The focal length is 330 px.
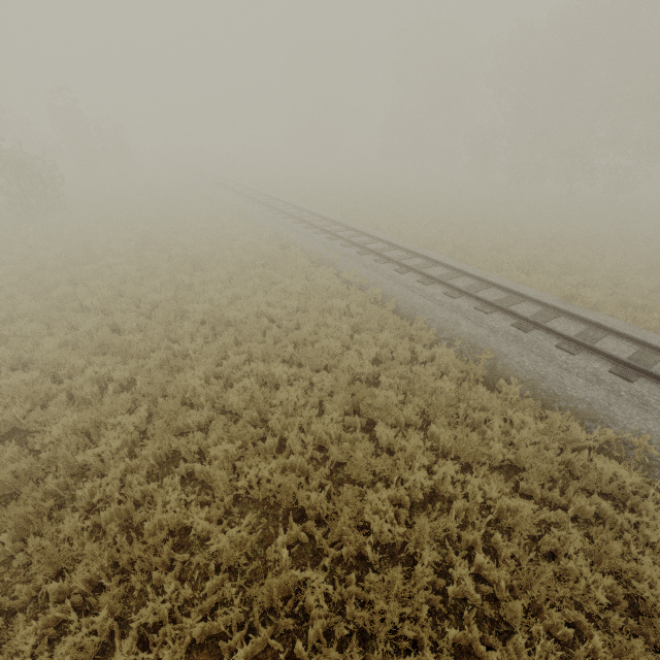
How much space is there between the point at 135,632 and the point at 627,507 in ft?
24.0

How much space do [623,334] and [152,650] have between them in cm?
1169

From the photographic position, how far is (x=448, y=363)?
27.2ft

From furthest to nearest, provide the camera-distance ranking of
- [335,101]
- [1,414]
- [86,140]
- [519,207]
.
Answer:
[335,101], [86,140], [519,207], [1,414]

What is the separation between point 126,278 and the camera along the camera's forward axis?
1232 centimetres

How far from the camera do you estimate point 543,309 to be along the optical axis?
33.7 feet

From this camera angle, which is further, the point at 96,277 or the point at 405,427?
the point at 96,277

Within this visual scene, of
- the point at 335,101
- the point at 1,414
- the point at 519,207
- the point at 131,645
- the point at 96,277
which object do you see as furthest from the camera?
the point at 335,101

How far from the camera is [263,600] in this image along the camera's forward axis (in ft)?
13.6

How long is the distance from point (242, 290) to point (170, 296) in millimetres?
2375

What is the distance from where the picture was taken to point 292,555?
185 inches

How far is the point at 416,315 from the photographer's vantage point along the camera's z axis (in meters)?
10.3

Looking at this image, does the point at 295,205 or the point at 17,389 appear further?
the point at 295,205

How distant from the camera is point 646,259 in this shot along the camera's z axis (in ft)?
55.0

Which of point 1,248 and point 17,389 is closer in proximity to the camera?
point 17,389

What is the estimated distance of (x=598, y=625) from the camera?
13.6 ft

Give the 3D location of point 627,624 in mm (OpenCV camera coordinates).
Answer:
(3698, 3659, 4102)

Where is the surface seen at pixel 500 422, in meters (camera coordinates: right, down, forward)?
(3.44, 1.86, 6.65)

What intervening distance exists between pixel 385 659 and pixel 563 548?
2887 millimetres
